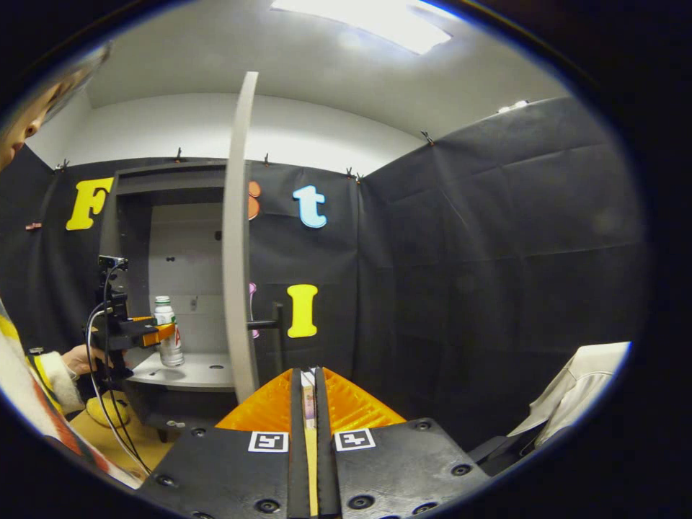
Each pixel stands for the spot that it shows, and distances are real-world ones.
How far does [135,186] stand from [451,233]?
1.05 metres

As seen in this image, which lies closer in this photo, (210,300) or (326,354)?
(210,300)

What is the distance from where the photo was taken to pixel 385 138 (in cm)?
208.6

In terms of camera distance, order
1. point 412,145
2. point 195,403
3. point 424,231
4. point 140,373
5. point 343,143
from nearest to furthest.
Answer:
point 140,373 → point 195,403 → point 424,231 → point 343,143 → point 412,145

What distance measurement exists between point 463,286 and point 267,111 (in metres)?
1.91

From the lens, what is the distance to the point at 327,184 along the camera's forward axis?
130.9cm

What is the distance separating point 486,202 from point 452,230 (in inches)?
7.32

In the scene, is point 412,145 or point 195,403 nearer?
point 195,403

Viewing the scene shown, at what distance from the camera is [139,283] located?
1.633 feet

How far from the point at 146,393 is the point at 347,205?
140.5 cm

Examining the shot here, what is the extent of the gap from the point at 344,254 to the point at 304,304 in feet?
1.25

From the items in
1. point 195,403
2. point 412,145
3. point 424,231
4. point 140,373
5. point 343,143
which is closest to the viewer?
point 140,373

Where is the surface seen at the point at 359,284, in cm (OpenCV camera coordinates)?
(7.8, 15.8, 129.6)

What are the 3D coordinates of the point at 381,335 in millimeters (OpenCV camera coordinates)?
(194, 433, 1114)

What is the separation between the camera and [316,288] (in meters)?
1.16

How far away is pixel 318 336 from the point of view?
44.24 inches

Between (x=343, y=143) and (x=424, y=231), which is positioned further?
(x=343, y=143)

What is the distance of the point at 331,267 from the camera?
1219 mm

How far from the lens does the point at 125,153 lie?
32.26 inches

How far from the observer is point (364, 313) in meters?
1.24

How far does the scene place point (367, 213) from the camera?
1.33 m

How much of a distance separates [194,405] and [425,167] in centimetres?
138.8

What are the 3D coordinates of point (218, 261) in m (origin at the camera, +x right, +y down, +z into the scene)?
(-0.431, 0.005, 0.700)
